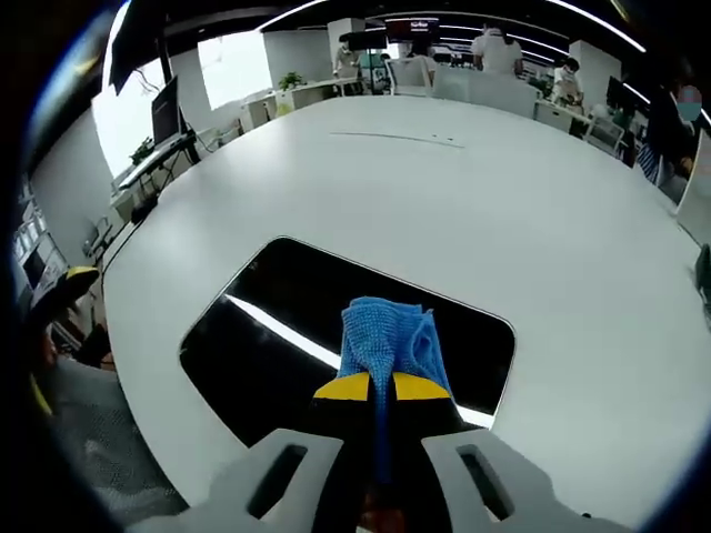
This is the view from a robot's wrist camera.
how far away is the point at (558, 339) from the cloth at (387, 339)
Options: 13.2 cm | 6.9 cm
13.2 cm
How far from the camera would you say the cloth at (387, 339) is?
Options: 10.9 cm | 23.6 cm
10.9 cm
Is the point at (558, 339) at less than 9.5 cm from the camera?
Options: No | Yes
No
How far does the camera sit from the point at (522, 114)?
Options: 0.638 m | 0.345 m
0.638 m
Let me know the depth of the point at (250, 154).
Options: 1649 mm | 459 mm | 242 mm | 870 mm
459 mm
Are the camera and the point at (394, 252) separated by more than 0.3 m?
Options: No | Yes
No
